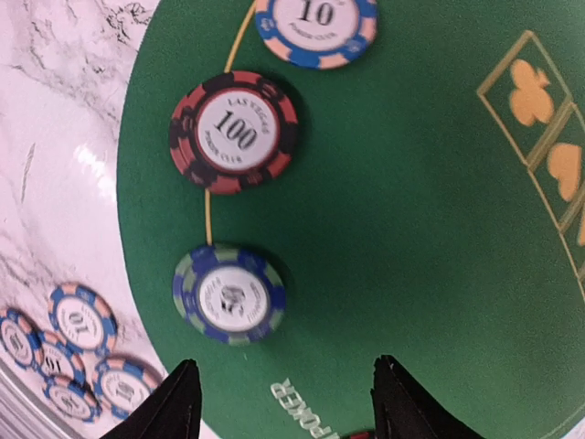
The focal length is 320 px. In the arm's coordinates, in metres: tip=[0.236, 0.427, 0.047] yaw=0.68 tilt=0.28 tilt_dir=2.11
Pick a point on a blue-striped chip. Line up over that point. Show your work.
Blue-striped chip: pixel (228, 292)
Where the gripper would land: (284, 328)
Offset right in the image: about -0.021 m
Offset up in the image: about 0.020 m
Image right, in the arm's axes = (cos(yaw), sin(yaw)) = (cos(0.68), sin(0.68)) = (0.778, 0.629)
Image up, in the arm's axes = (-sin(yaw), cos(yaw)) = (-0.629, 0.778)
Move = offset right * image right + offset up * image up = -0.021 * (0.778, 0.629) + 0.020 * (-0.629, 0.778) = (-0.029, 0.002) m
Goal = tip + move = (0.236, 0.427) + (-0.029, 0.002) = (0.207, 0.429) m
Length of the move = sqrt((-0.029)^2 + 0.002^2) = 0.029 m
Lined up already (within 0.02 m)? 0.029 >= 0.02, so no
